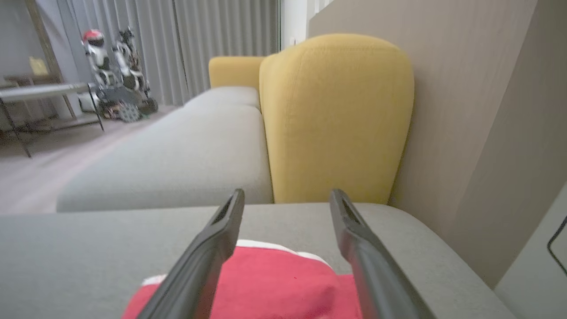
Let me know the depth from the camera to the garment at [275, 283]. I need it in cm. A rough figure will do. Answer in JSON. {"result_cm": 18}
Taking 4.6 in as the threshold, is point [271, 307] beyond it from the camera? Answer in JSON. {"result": true}
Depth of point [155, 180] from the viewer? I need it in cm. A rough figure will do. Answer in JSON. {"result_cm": 56}
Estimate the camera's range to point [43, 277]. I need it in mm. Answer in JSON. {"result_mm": 255}
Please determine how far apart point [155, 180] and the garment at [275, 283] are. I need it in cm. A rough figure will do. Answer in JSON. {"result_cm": 51}
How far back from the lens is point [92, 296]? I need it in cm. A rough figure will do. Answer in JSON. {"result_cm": 24}
